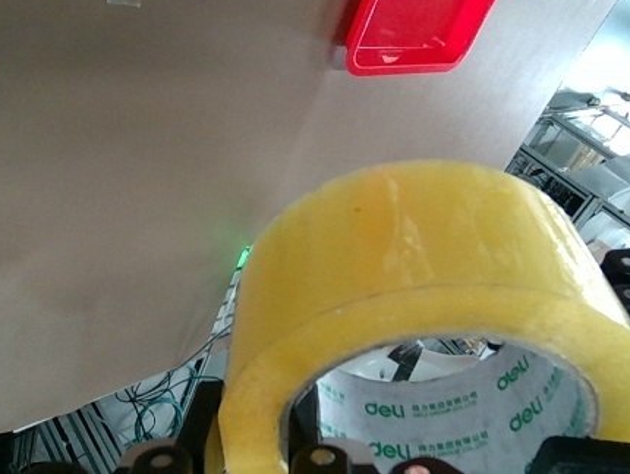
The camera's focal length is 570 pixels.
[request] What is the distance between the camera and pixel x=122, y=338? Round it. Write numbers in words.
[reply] eighty-four centimetres
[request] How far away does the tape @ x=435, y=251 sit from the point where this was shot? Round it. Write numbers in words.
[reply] twelve centimetres
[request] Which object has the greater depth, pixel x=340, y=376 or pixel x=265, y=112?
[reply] pixel x=265, y=112
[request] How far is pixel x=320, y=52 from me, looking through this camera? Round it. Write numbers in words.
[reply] seventy centimetres
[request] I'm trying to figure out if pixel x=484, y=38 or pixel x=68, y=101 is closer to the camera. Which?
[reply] pixel x=68, y=101
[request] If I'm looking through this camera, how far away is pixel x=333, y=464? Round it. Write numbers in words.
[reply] twelve centimetres
